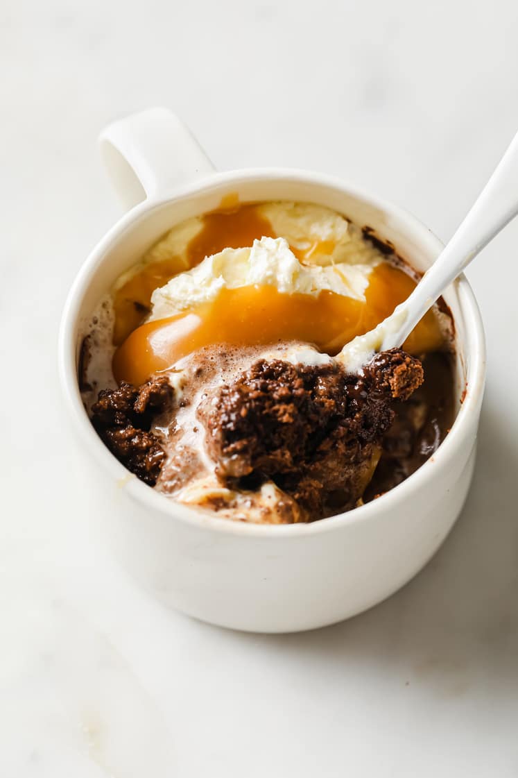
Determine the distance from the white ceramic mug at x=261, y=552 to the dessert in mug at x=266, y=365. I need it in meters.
0.041 meters

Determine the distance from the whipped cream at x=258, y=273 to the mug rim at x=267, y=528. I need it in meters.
0.065 meters

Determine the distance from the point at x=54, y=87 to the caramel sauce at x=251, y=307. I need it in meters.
0.133 meters

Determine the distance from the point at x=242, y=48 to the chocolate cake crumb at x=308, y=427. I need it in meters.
0.162 meters

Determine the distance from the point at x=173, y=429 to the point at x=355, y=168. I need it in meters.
0.122 meters

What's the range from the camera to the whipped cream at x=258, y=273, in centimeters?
34.8 centimeters

